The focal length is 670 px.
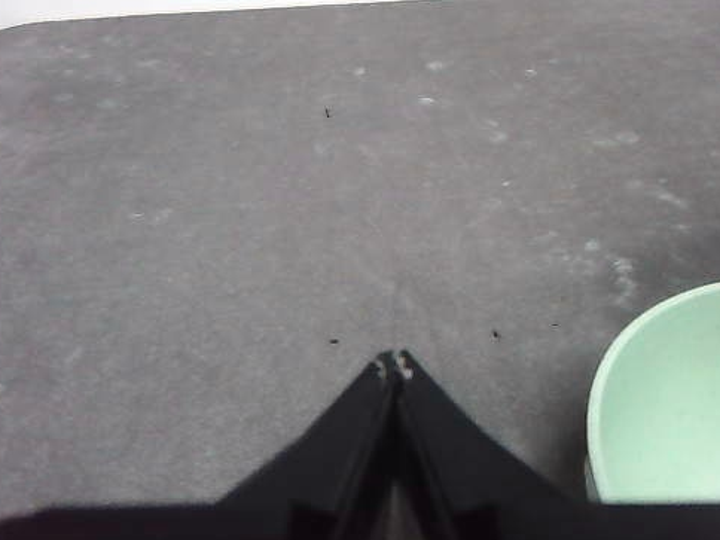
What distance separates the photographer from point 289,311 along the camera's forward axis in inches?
13.05

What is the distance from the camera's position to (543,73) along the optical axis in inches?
21.78

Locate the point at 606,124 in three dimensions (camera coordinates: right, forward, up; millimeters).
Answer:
(176, 472, 104)

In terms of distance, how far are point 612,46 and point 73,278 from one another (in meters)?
0.486

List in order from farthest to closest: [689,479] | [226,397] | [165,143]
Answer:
[165,143] > [226,397] > [689,479]

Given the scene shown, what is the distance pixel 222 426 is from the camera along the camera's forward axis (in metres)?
0.278

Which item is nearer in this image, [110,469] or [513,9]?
[110,469]

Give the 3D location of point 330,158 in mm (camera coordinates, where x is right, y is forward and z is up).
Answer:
(-20, 455, 76)

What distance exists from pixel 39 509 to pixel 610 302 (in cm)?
25.4

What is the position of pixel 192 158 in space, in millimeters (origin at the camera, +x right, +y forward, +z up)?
(-114, 466, 77)

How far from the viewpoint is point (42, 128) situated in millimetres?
521

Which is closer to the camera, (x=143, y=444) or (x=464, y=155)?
(x=143, y=444)

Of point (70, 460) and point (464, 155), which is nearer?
point (70, 460)

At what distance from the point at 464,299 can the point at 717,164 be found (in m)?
0.213

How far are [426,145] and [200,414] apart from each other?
0.256m

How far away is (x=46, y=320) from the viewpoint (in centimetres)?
33.9

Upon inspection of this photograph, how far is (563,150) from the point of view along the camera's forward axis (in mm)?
445

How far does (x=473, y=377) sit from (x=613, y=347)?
0.336 feet

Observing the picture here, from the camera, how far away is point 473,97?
0.524 m

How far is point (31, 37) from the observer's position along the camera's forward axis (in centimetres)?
70.8

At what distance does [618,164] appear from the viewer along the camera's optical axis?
425 millimetres

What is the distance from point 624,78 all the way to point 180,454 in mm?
450

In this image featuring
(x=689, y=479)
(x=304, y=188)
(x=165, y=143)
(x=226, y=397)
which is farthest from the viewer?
(x=165, y=143)
